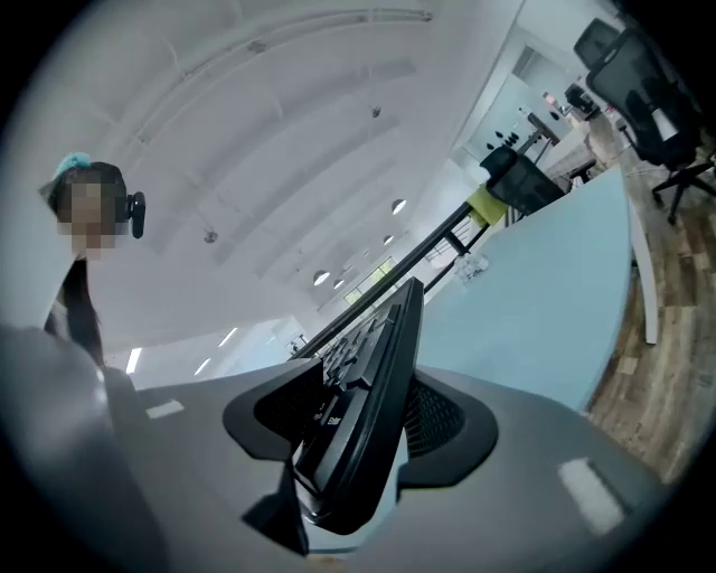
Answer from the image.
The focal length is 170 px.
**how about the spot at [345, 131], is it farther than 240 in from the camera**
no

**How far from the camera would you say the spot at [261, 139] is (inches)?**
69.9 in

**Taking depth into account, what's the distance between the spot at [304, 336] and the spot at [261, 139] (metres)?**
5.104 m

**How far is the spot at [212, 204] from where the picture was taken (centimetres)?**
195.8 cm

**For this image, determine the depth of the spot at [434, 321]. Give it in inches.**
23.5 in

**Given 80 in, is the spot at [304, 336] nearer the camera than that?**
no

